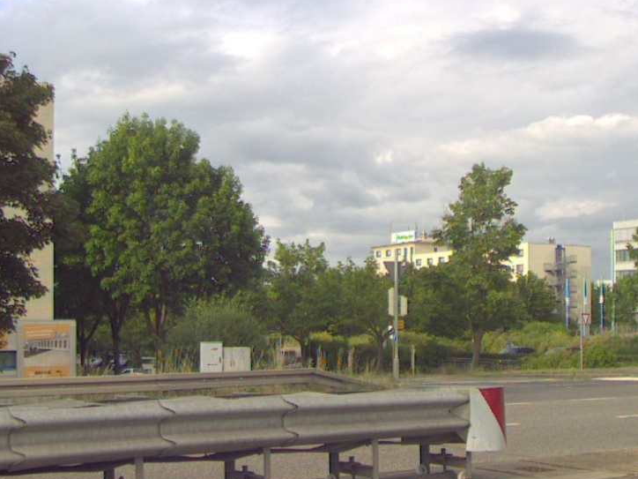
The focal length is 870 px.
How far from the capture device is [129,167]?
41.1 meters

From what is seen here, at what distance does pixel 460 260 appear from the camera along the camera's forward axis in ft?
199

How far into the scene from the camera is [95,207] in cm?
4246

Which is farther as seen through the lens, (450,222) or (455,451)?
(450,222)

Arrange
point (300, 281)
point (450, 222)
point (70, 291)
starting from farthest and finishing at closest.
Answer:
point (300, 281), point (450, 222), point (70, 291)

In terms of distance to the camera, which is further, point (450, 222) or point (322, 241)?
point (322, 241)

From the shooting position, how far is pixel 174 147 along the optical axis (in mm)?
42343

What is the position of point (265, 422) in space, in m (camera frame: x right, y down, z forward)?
(-0.39, 1.24, 6.08)

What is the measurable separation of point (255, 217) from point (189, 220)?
5926 millimetres

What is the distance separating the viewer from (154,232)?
41.4m

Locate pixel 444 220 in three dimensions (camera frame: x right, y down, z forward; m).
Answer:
(7.96, -1.12, 57.69)

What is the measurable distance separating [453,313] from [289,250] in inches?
785

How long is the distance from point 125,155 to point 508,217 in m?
30.0

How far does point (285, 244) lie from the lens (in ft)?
251

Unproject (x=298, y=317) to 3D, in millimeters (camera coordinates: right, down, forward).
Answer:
(-1732, 5804, 67088)

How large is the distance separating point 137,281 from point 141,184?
14.5ft

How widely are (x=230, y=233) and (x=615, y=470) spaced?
35016 mm

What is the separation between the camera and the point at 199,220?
41.0 metres

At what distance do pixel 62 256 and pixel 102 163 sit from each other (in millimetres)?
4846

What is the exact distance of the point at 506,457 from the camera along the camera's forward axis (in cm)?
846

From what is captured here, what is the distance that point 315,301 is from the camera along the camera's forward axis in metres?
66.4

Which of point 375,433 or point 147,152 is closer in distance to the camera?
point 375,433

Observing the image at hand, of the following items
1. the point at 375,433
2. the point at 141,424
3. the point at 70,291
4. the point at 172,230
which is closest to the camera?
the point at 141,424
